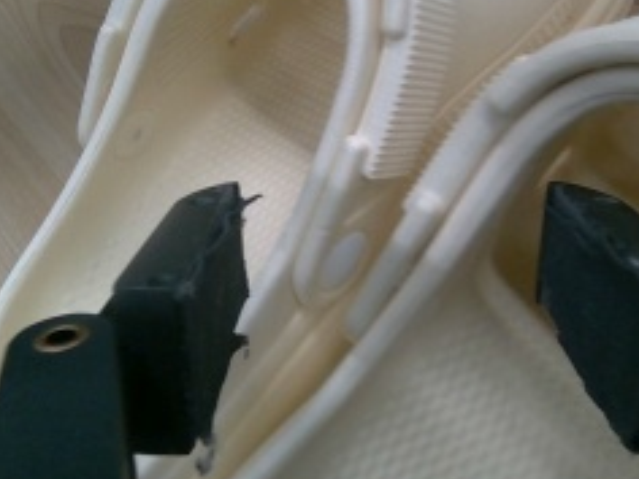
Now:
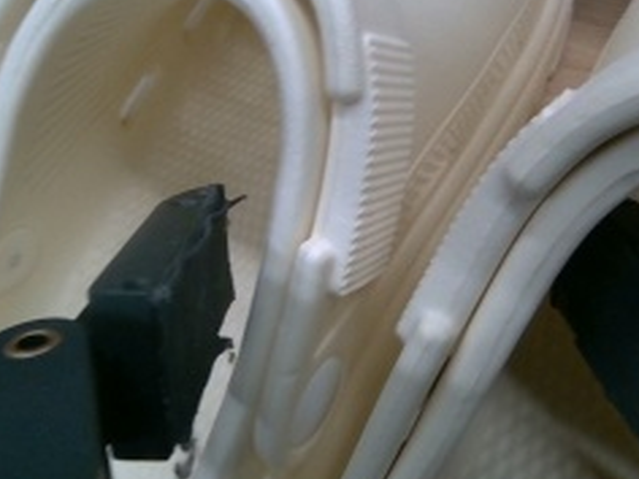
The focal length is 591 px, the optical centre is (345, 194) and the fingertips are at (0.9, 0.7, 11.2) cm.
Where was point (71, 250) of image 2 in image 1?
[178, 135]
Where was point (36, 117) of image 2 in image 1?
[169, 26]
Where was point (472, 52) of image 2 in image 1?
[514, 18]
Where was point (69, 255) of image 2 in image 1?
[175, 139]
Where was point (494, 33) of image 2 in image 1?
[538, 4]
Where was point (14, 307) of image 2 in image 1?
[134, 170]
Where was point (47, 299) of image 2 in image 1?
[156, 170]
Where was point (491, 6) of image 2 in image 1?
out of view
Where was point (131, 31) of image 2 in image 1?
out of view
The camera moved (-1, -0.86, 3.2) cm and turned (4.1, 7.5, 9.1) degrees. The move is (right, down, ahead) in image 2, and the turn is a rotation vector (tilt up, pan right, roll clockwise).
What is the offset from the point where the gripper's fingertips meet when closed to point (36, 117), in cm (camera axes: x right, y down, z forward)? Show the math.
Same point in image 1: (169, 26)
Lens distortion: small
Corrected for the turn = (169, 26) rotated by (-4.1, -7.5, -9.1) degrees = (62, 100)
Disparity in x = 62 - 36 = 26 px
Pixels from centre = 62 - 345 = -283 px
Depth = (focal length · move right - pixels from centre · move ahead) / disparity = (591 · (-1) - (-283) · 3.2) / 26 = (-591 - (-905.6)) / 26 = 314.6 / 26 = 12.1 cm
Right of the camera = (x - centre x) · depth / focal length = (36 - 345) · 12.1 / 591 = -6.3 cm
Down from the camera = (y - centre y) · depth / focal length = (117 - 194) · 12.1 / 591 = -1.6 cm
From the fingertips = (right, down, depth) - fingertips = (-6.3, -1.6, 12.1) - (0.9, 0.7, 11.2) = (-7.2, -2.3, 0.9) cm
Between the fingers? no
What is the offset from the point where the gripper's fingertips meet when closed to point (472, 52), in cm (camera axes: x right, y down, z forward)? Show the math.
Same point in image 1: (514, 18)
Lens distortion: small
Corrected for the turn = (514, 18) rotated by (-4.1, -7.5, -9.1) degrees = (406, 50)
Disparity in x = 406 - 472 = -66 px
Pixels from centre = 406 - 345 = 61 px
Depth = (focal length · move right - pixels from centre · move ahead) / disparity = (591 · (-1) - 61 · 3.2) / (-66) = (-591 - 195.2) / (-66) = -786.2 / (-66) = 11.9 cm
Right of the camera = (x - centre x) · depth / focal length = (472 - 345) · 11.9 / 591 = 2.6 cm
Down from the camera = (y - centre y) · depth / focal length = (52 - 194) · 11.9 / 591 = -2.9 cm
From the fingertips = (right, down, depth) - fingertips = (2.6, -2.9, 11.9) - (0.9, 0.7, 11.2) = (1.7, -3.6, 0.7) cm
Between the fingers? no
